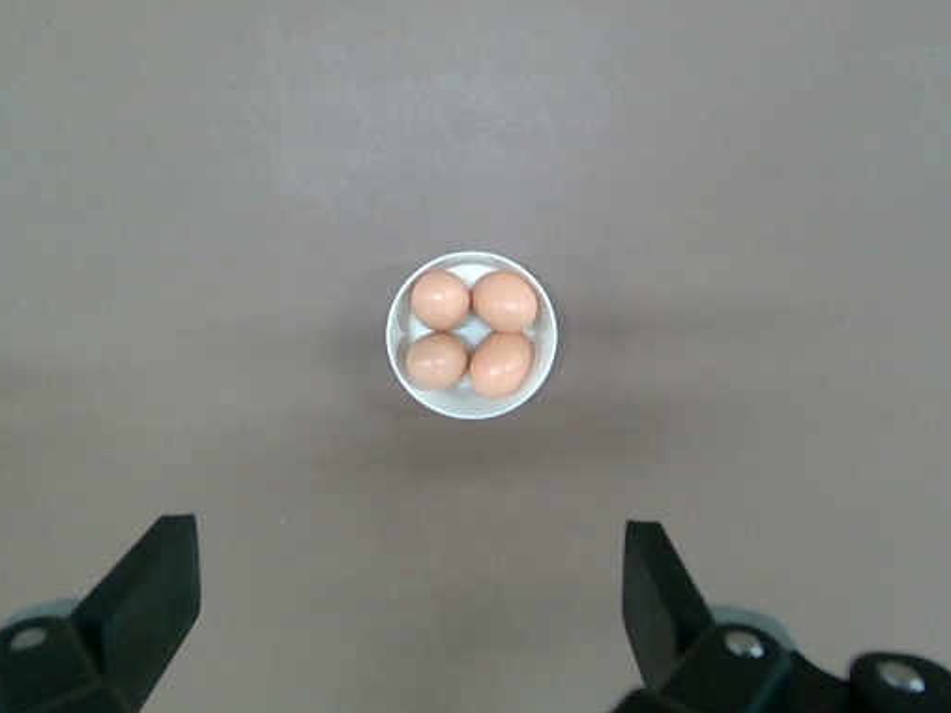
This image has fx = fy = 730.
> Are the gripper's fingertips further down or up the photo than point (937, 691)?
Up.
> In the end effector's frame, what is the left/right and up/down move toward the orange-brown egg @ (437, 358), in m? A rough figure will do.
0.01 to the left / 0.04 down
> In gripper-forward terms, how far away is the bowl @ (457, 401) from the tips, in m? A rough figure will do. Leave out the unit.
0.35
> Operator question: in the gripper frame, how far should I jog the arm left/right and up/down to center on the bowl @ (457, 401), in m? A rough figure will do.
0.01 to the right / 0.07 down
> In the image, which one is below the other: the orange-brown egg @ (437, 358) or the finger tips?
The finger tips.
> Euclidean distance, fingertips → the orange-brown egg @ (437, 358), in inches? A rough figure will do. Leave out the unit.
14
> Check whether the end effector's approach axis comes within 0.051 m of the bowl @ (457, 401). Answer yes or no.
No.
